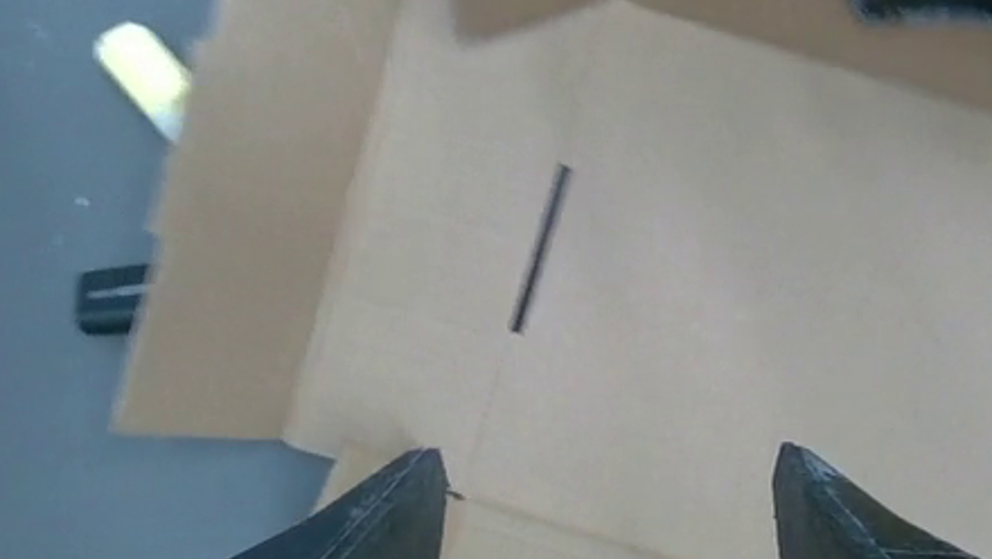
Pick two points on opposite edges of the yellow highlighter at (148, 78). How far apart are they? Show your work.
True size ≈ 2.4 cm
Edge pixels: (128, 97), (173, 55)
Size in pixels = √((173 - 128)² + (97 - 55)²) = 62 px
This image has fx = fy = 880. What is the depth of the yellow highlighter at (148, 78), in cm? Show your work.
Depth = focal length × true size / size in pixels = 880 × 2.4 / 62 = 34.1 cm
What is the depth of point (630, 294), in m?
0.306
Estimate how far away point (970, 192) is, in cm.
29.8
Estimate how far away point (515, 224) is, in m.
0.307
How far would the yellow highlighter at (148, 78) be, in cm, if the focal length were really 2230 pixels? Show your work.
Depth = focal length × true size / size in pixels = 2230 × 2.4 / 62 = 86.3 cm
